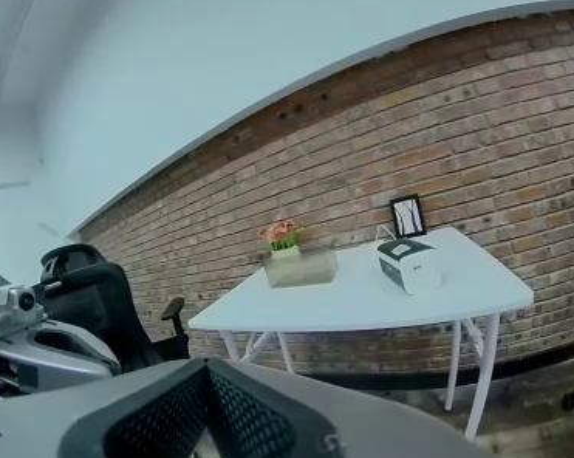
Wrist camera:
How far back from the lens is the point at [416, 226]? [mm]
~894 mm
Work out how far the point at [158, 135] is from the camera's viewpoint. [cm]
~110 cm
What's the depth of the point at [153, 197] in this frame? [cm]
~135 cm
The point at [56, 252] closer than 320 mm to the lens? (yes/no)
no
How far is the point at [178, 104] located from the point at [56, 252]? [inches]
~36 in
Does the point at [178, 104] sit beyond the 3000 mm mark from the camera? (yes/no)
no
